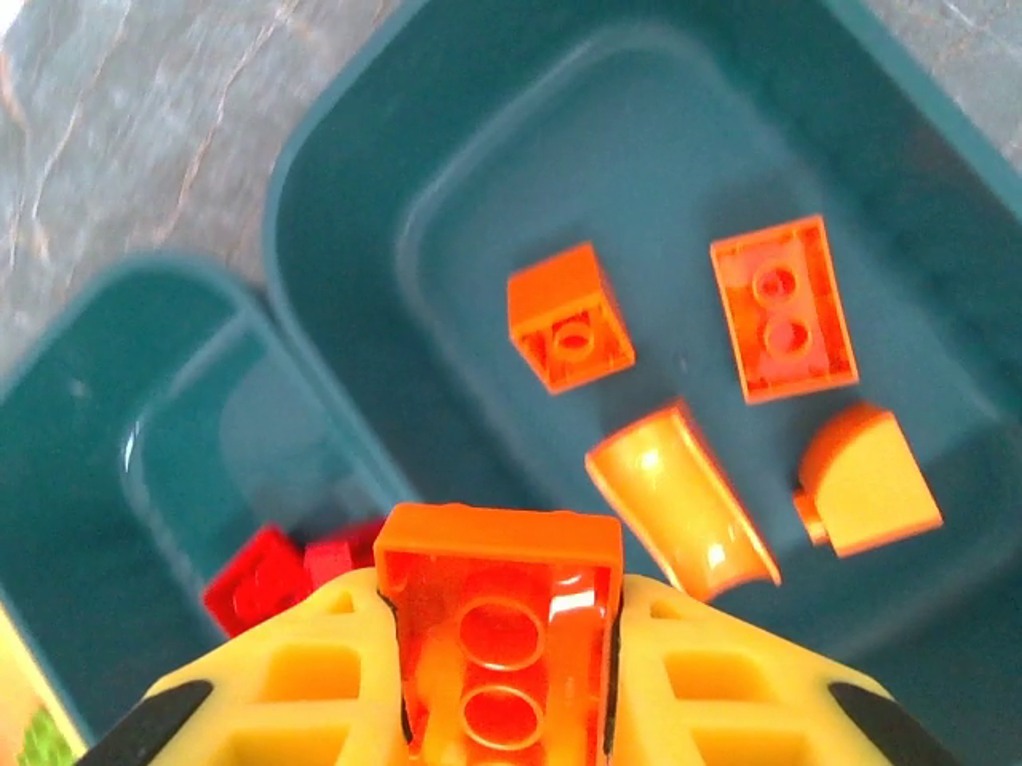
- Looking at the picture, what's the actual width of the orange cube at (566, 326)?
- ~3.4 centimeters
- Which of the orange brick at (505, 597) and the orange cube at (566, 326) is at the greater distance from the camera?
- the orange cube
